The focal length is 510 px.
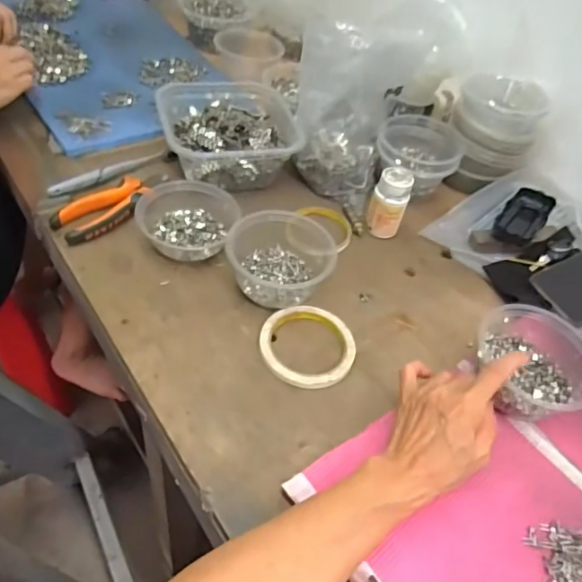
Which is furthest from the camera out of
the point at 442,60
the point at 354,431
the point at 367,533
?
the point at 442,60

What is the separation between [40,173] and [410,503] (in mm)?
574

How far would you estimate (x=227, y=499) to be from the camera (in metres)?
0.425

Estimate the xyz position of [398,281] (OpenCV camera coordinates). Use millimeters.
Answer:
(129, -11, 616)

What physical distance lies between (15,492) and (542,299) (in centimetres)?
105.3

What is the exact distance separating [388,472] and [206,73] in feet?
2.338

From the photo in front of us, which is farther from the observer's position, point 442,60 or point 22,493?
point 22,493

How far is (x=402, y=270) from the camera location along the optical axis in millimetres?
631

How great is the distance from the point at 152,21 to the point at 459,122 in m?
0.605

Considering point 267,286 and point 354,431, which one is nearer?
point 354,431

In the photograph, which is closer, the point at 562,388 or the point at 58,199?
the point at 562,388

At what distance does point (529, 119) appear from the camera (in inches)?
26.87

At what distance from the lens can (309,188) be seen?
2.309 ft

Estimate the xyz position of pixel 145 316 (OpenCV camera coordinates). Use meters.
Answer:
(-0.149, 0.026, 0.526)

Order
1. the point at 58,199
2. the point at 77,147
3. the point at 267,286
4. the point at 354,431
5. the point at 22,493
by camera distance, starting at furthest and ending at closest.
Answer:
the point at 22,493 > the point at 77,147 > the point at 58,199 > the point at 267,286 > the point at 354,431

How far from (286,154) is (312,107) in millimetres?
66

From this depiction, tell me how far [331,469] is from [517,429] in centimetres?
19.1

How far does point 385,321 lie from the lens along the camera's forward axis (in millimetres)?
574

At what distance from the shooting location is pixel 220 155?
0.637m

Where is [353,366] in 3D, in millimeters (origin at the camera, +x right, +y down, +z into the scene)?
(64, 78, 524)

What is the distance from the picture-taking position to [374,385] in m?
0.509

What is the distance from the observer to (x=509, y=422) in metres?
0.495

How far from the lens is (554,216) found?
70.7 centimetres
